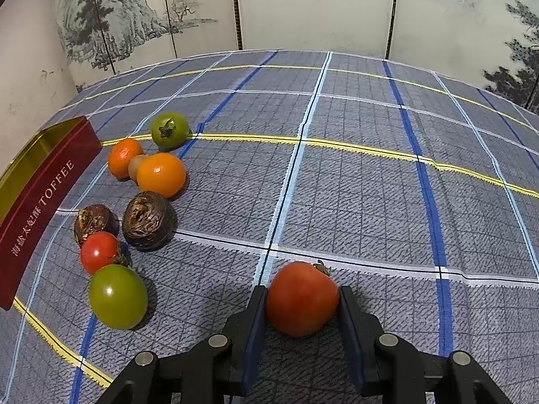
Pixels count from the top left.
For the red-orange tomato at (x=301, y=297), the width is 30 millimeters.
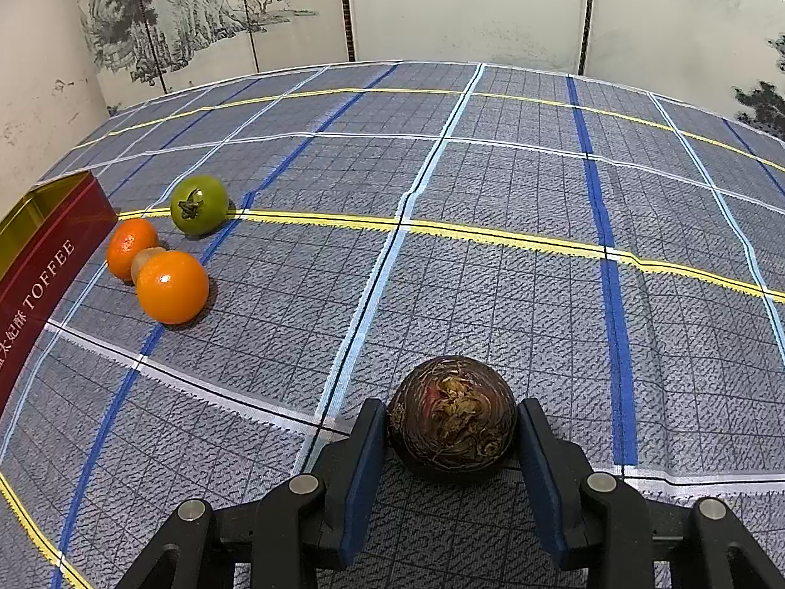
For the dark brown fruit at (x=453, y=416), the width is 37 millimeters.
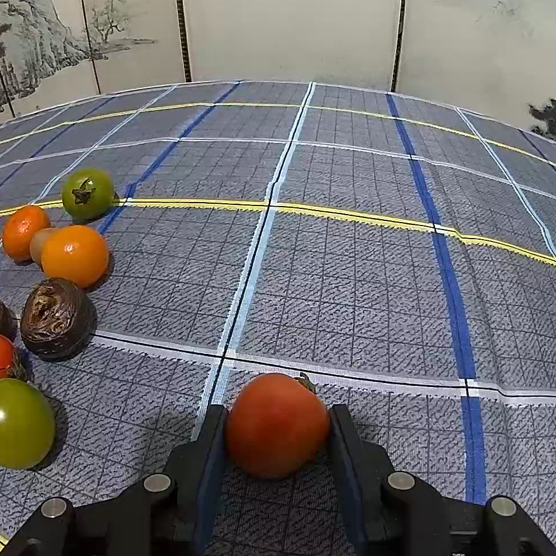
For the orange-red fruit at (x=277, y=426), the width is 29 millimeters.
